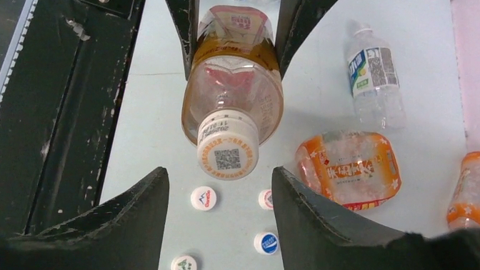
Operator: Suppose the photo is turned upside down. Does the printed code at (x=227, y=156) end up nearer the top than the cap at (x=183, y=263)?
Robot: no
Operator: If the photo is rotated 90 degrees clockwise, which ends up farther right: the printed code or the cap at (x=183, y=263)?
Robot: the printed code
